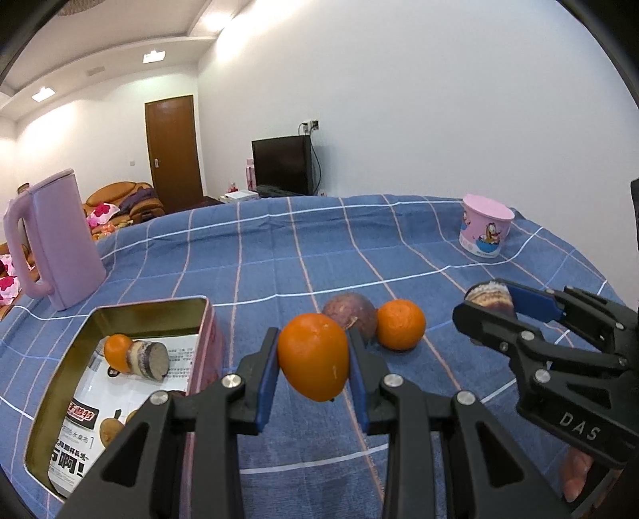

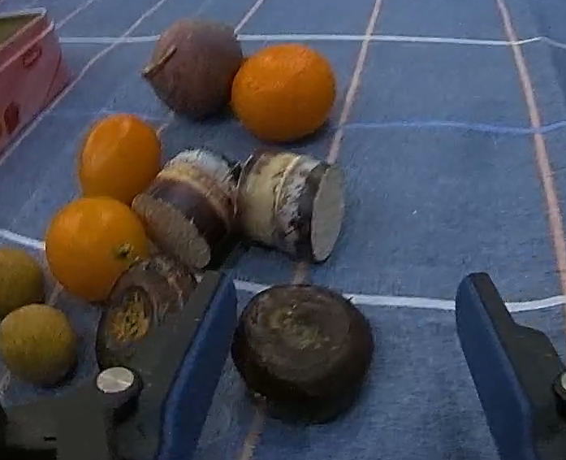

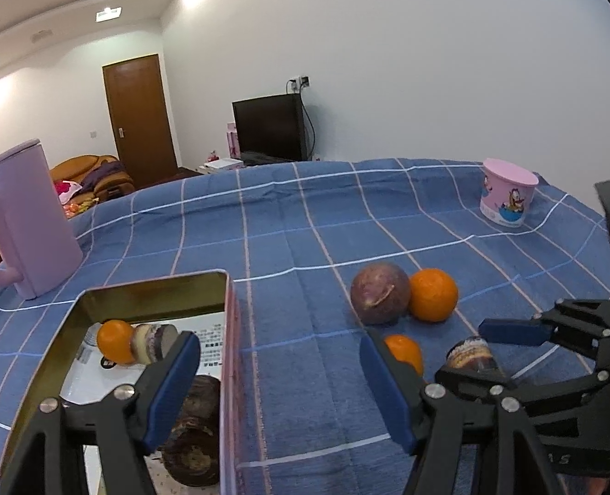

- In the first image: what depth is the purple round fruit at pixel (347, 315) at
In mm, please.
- ~180 millimeters.
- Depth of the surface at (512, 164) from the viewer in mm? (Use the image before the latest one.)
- ~185 millimeters.
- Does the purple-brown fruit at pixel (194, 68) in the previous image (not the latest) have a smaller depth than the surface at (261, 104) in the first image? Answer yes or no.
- Yes.
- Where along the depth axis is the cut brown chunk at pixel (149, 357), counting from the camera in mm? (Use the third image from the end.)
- ~153 millimeters.
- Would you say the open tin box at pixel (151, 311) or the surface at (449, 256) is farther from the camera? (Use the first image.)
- The surface at (449, 256).
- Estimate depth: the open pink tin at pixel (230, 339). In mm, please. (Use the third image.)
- ~159 millimeters.
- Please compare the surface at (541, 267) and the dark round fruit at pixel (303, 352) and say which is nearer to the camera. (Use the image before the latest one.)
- The dark round fruit at pixel (303, 352).
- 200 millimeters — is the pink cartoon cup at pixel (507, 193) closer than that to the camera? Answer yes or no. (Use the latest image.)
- No.
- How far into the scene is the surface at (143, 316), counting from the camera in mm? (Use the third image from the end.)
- ~198 millimeters.
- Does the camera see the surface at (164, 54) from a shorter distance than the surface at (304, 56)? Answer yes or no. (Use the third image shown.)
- No.
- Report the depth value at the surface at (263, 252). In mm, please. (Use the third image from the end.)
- ~364 millimeters.
